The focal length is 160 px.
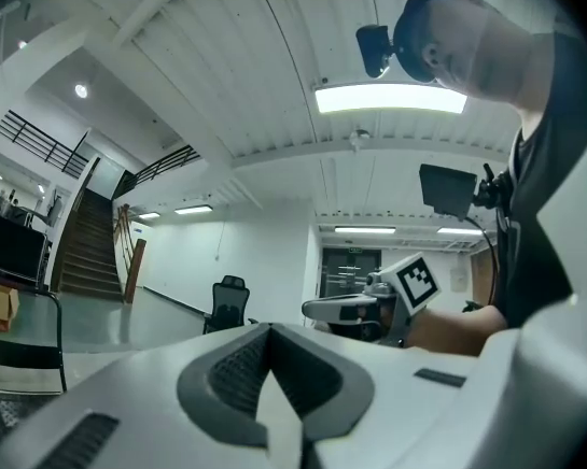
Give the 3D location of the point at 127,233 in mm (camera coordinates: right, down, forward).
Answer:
(-4025, -71, 2800)

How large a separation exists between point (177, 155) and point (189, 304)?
366.0 centimetres

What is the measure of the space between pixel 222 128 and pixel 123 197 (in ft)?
16.45

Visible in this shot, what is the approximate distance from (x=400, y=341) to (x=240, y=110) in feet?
6.95

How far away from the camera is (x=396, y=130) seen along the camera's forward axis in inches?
60.83

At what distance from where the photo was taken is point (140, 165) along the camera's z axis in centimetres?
513.3

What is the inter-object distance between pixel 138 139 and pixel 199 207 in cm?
510.8

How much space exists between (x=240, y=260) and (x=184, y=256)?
67.88 inches

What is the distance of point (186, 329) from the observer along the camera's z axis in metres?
1.88

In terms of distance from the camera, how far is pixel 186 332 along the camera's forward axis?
175.0cm

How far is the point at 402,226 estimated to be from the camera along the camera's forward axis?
3257mm

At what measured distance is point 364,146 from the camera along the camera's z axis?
167.4cm

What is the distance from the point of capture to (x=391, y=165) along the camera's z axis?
6.707ft

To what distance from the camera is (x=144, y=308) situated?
6.824 feet

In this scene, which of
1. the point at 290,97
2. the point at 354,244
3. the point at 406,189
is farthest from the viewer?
the point at 354,244

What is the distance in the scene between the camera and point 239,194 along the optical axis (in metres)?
3.16

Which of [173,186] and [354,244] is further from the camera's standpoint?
[354,244]

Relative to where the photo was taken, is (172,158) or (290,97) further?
(172,158)

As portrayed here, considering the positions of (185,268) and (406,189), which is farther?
(185,268)

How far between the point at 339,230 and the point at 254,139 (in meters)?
2.31

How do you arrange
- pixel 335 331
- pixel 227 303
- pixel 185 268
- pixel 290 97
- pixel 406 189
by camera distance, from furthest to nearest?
pixel 185 268, pixel 406 189, pixel 227 303, pixel 290 97, pixel 335 331

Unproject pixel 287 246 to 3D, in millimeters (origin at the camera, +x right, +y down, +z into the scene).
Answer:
(-113, 221, 2905)

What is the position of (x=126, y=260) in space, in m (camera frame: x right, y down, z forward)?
(-3.667, 0.549, 2.481)
